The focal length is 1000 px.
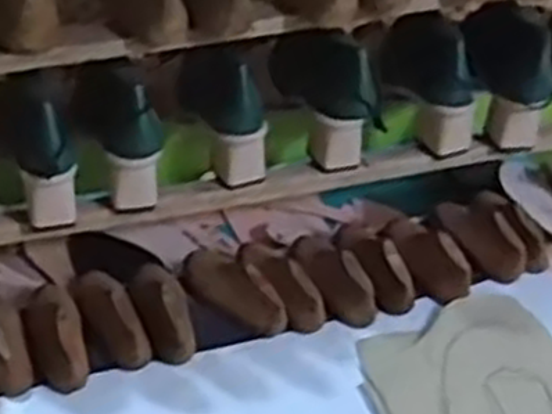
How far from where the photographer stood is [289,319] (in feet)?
3.322

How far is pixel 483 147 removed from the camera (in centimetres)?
112.6

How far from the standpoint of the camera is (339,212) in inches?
55.59

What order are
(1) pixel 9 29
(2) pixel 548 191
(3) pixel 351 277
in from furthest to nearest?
(2) pixel 548 191, (3) pixel 351 277, (1) pixel 9 29

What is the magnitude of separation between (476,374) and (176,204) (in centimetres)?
34.4

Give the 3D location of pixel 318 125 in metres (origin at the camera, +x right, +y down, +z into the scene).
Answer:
(0.044, -0.086, 1.070)

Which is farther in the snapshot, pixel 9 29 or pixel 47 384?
pixel 47 384

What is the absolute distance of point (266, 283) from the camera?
100.3cm

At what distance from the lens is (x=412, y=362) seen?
1.007m

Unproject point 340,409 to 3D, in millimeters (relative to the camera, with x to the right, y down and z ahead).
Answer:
(62, 194, 958)

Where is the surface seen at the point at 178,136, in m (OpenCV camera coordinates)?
(-0.136, -0.098, 1.404)

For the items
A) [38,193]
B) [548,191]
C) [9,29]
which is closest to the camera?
[9,29]

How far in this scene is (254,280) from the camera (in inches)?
39.44

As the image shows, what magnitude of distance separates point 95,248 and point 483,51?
534mm

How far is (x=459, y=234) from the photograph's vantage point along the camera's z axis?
115.5cm

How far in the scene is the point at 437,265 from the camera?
1083mm

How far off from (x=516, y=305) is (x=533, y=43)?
27.5 cm

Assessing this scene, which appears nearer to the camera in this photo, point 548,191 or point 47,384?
point 47,384

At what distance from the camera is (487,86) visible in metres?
1.120

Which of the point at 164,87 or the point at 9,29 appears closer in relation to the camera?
the point at 9,29

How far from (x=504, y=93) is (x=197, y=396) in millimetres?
481

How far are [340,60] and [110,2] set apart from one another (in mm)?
252

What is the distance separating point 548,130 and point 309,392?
0.463 meters
